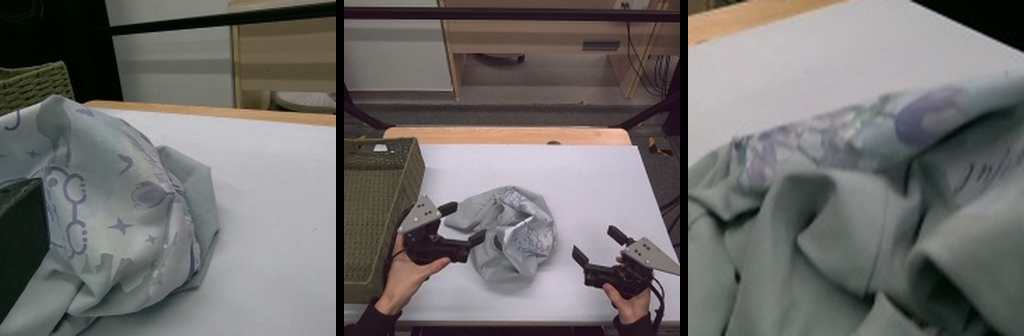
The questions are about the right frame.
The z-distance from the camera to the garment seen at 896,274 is 20 cm.
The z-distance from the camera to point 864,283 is 20 cm.
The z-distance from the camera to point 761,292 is 20 cm.
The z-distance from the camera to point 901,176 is 23 cm.
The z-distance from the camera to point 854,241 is 20 cm.
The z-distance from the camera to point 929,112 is 21 cm.
